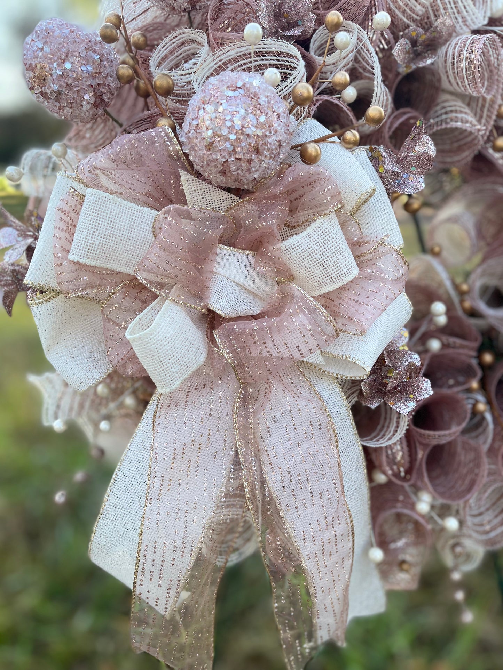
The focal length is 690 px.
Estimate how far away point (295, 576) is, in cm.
54.6
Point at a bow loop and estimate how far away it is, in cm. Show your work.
Pixel: (276, 336)
Opposite edges: (227, 358), (327, 313)
Apparent span = √((327 - 227)² + (358 - 313)²) = 110 px
True span ≈ 7.7 cm
Depth = focal length × true span / apparent span = 690 × 7.7 / 110 = 48.3 cm
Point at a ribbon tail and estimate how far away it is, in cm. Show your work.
Pixel: (355, 495)
Opposite edges: (329, 375), (373, 612)
Apparent span = √((373 - 329)² + (612 - 375)²) = 241 px
True span ≈ 19.8 cm
Depth = focal length × true span / apparent span = 690 × 19.8 / 241 = 56.7 cm
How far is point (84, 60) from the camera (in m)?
0.494
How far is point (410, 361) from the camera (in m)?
0.554
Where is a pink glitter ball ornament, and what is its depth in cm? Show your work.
Pixel: (237, 129)
Opposite edges: (232, 185), (243, 73)
Apparent span = √((243 - 232)² + (185 - 73)²) = 113 px
True span ≈ 7.4 cm
Depth = focal length × true span / apparent span = 690 × 7.4 / 113 = 45.2 cm
